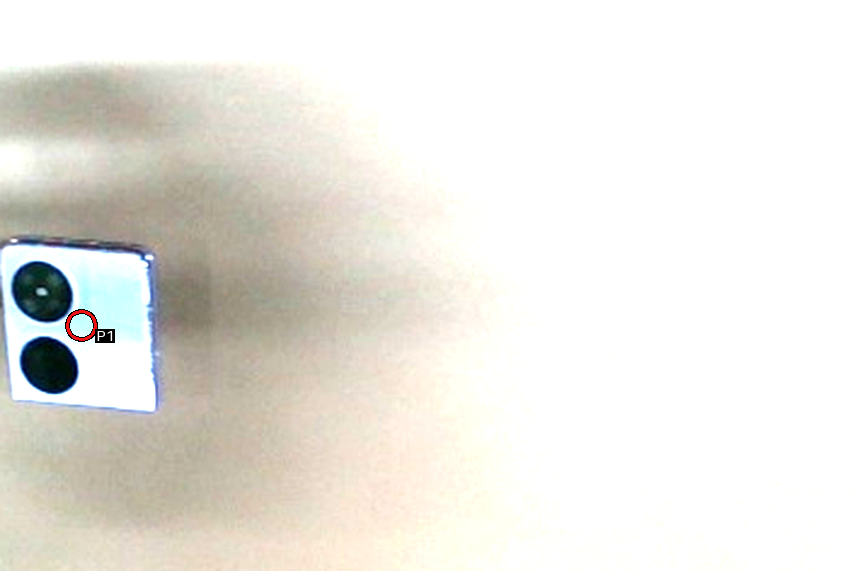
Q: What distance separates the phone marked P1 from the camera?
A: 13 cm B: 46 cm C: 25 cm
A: B: 46 cm
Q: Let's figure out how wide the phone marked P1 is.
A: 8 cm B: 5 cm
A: A: 8 cm
